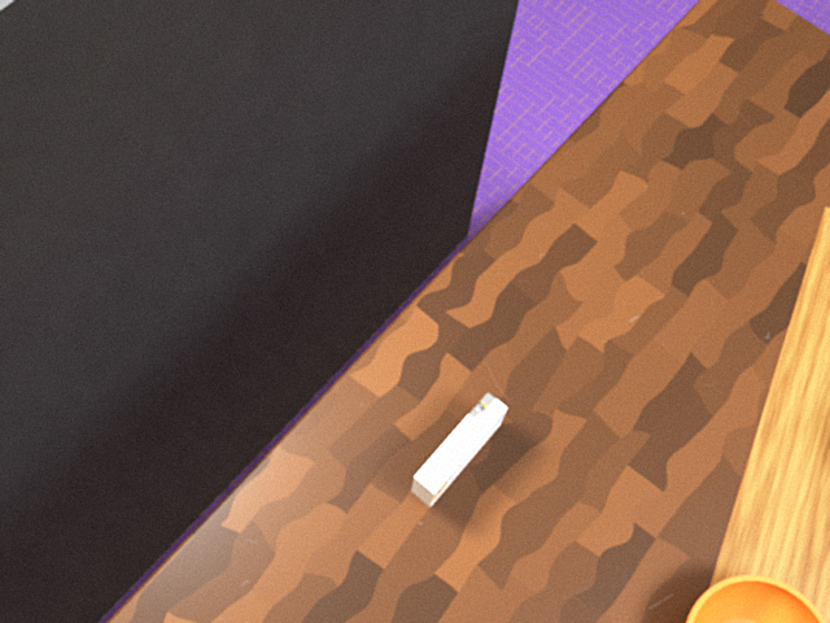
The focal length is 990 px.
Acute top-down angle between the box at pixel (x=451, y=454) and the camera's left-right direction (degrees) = 50°
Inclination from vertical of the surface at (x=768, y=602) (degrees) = 41°
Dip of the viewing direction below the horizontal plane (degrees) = 66°
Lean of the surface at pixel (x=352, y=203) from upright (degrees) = 0°
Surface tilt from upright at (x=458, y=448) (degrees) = 90°
